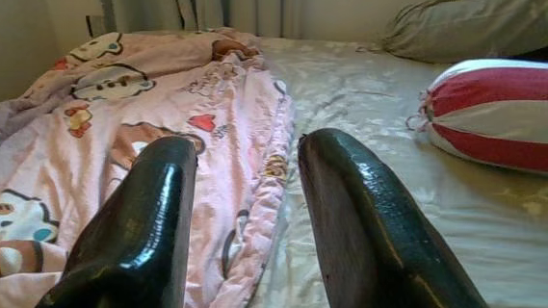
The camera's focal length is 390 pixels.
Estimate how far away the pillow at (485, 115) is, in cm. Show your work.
Real span ≈ 20.6 cm
Endpoints: (485, 60), (485, 162)
Span in the image = 162 - 60 = 102 px
Depth = focal length * real span / span in the image = 390 * 20.6 / 102 = 78.8 cm
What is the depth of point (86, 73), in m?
1.050
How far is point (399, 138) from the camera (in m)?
0.898
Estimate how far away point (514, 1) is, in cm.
114.8
